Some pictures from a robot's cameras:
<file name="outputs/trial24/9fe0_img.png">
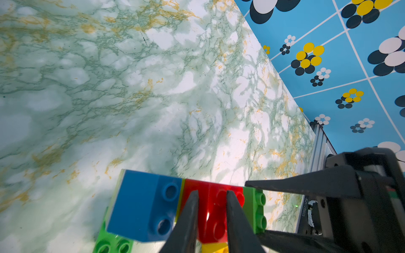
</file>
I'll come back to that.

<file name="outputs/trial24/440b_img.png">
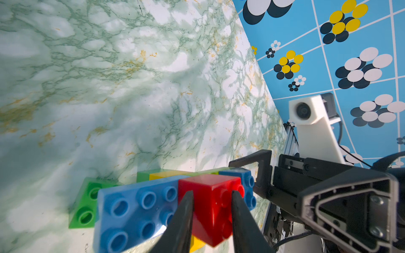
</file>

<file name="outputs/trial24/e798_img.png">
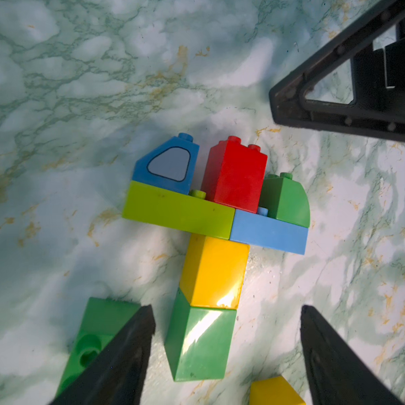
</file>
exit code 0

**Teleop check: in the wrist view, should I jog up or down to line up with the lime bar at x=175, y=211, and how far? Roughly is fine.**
0.02 m up

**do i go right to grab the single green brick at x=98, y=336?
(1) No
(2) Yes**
1

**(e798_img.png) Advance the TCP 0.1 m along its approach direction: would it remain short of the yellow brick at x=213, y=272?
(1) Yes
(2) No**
2

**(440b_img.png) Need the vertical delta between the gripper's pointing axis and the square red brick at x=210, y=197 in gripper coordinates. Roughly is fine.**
0.01 m up

